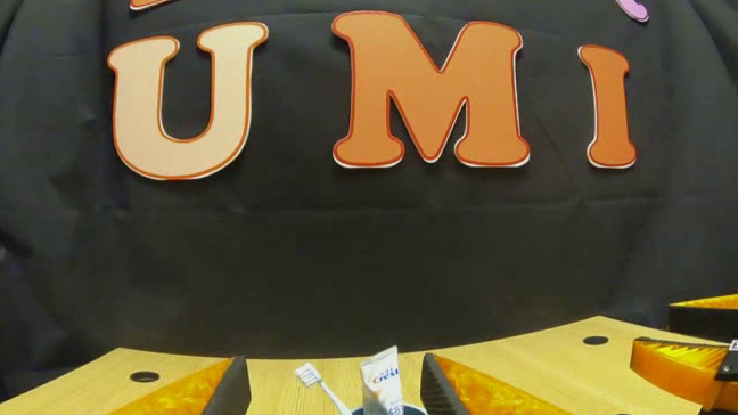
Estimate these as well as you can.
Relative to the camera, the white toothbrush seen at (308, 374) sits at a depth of 277mm.
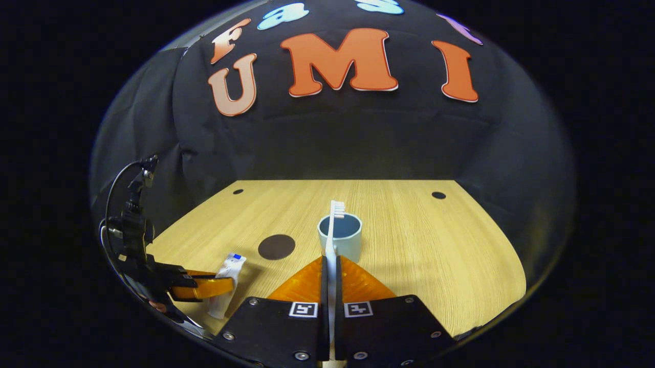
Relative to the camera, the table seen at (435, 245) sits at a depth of 282mm.
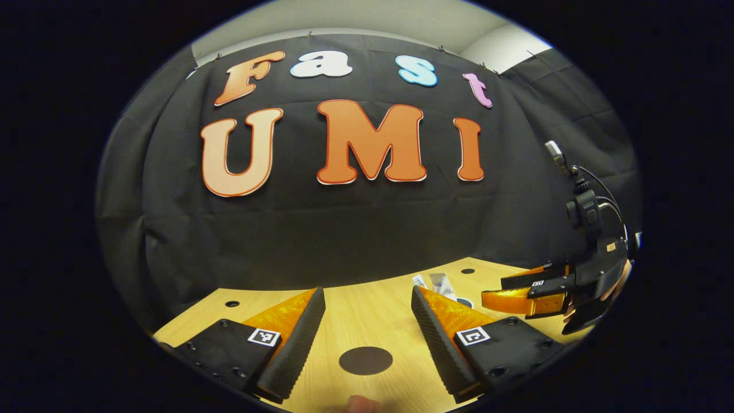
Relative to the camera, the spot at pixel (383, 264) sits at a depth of 625mm.
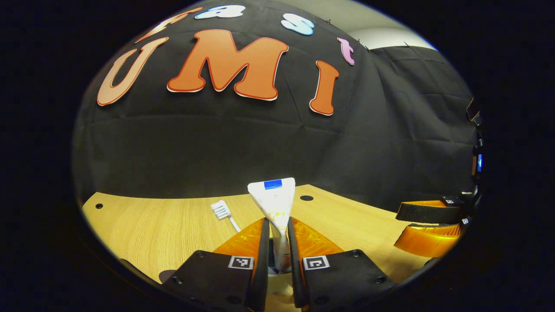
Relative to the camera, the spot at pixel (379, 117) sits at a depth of 800mm.
